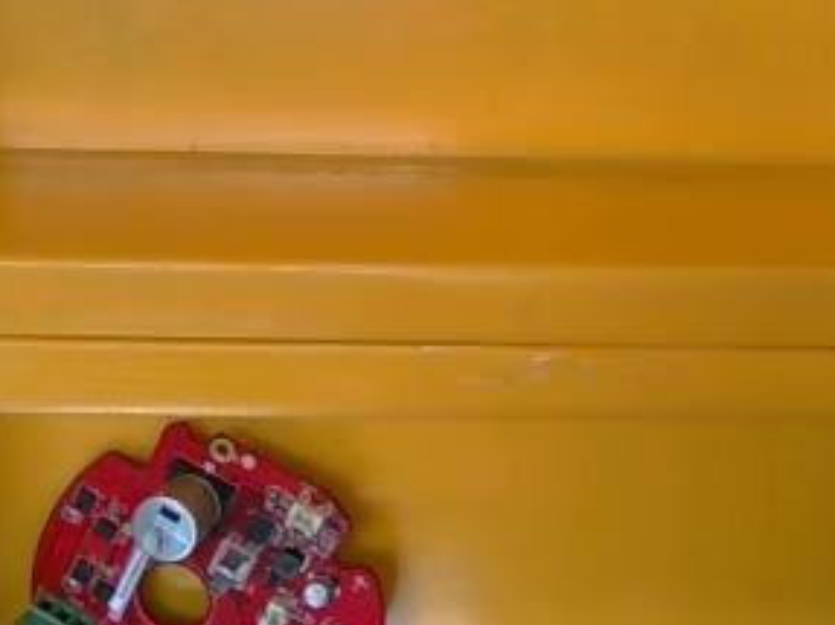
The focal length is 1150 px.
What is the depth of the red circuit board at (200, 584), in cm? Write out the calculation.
True span ≈ 8.9 cm
Opposite edges: (37, 558), (382, 613)
Apparent span = sqrt((382 - 37)^2 + (613 - 558)^2) = 349 px
Distance = focal length * true span / apparent span = 1150 * 8.9 / 349 = 29.3 cm
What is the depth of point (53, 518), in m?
0.283
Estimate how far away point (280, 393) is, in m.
0.209
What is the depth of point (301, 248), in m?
0.211
